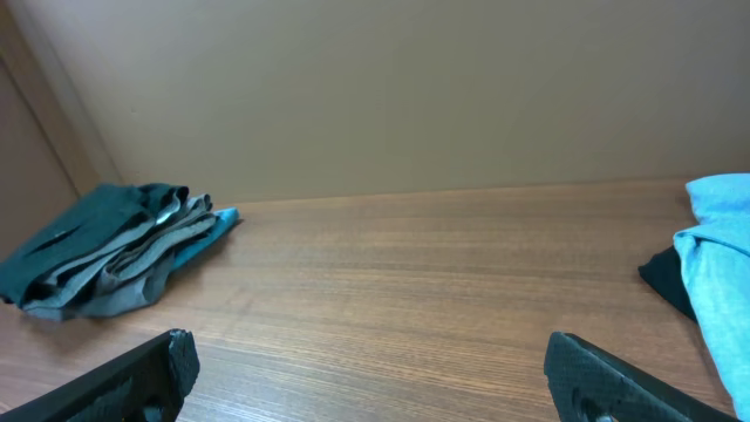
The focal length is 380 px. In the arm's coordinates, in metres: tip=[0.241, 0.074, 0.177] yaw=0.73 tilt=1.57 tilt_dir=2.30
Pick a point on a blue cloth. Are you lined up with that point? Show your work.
Blue cloth: at (711, 245)
Where the gripper would land, going straight down: below the image
Gap right in the image ≈ 0.269 m
Gap up in the image ≈ 0.217 m
Image right, in the arm's axes = (cos(yaw), sin(yaw)) = (cos(0.73), sin(0.73)) = (0.745, 0.667)
Image up, in the arm's axes = (-sin(yaw), cos(yaw)) = (-0.667, 0.745)
Move = gap right × image right + gap up × image up = 0.269 × (0.745, 0.667) + 0.217 × (-0.667, 0.745) = (0.056, 0.341) m
Goal = tip + move = (0.241, 0.074) + (0.056, 0.341) = (0.297, 0.415) m
Length of the move = √(0.056² + 0.341²) = 0.346 m
Lined up (within 0.02 m)? 0.346 ≥ 0.02, so no
